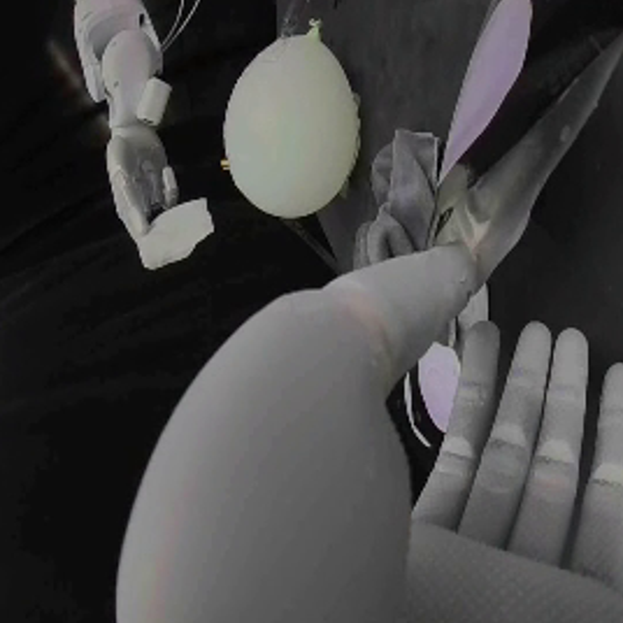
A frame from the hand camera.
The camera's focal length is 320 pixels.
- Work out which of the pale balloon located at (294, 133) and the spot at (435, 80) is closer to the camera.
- The spot at (435, 80) is the nearer one.
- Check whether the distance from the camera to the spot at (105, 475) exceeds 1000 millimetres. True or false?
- false
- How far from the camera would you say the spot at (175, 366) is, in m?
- 0.823 metres, roughly.
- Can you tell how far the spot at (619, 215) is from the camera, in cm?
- Somewhere near 10.2 centimetres.
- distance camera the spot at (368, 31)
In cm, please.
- I'd estimate 31.1 centimetres.
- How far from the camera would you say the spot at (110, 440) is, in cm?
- 71.6 centimetres.
